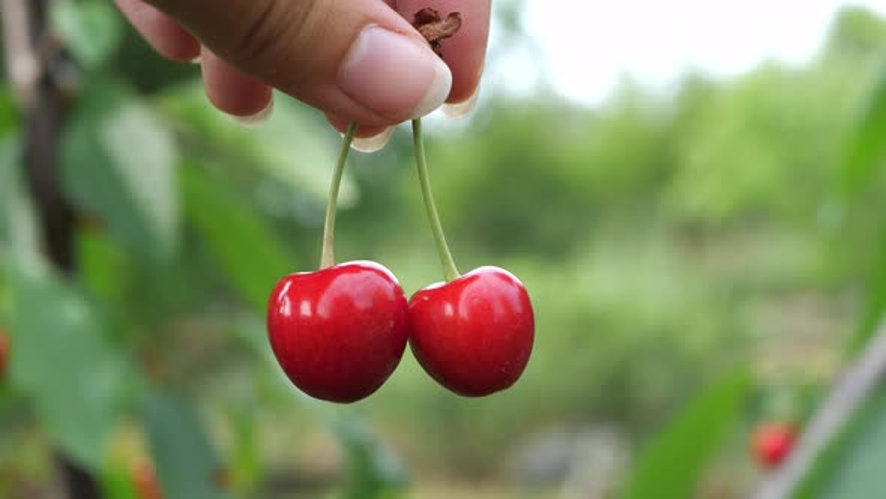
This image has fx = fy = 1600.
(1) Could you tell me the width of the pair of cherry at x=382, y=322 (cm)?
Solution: 4.4
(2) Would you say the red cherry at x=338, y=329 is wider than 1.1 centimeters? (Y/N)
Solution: Y
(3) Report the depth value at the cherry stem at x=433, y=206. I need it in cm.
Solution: 26.5
